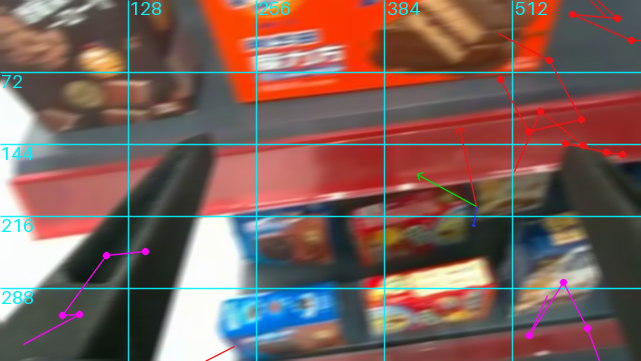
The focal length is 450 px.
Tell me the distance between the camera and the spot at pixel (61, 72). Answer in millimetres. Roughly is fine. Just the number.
192
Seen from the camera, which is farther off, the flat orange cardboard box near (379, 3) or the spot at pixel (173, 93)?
spot at pixel (173, 93)
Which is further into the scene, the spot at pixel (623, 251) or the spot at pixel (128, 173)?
spot at pixel (128, 173)
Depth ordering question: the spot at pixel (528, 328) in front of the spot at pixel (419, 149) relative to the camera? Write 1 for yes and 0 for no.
0
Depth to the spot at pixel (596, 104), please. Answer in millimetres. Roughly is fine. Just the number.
193
